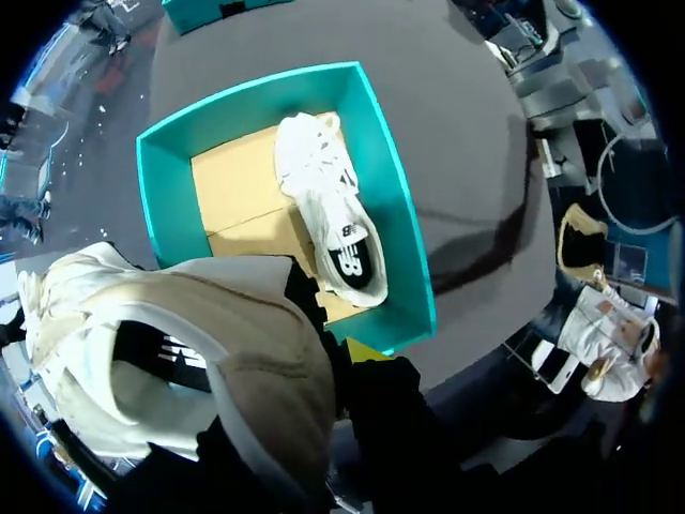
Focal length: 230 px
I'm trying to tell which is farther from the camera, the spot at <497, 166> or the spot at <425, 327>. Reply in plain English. I think the spot at <497, 166>.
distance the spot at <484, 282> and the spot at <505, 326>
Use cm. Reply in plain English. Somewhere around 19.0 cm.
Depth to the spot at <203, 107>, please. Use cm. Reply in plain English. Approximately 19.6 cm.
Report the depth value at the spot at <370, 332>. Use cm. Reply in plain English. The depth is 31.6 cm.
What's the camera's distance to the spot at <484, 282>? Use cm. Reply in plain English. 43.3 cm or so.
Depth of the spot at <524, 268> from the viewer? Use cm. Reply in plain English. It's roughly 45.3 cm from the lens.
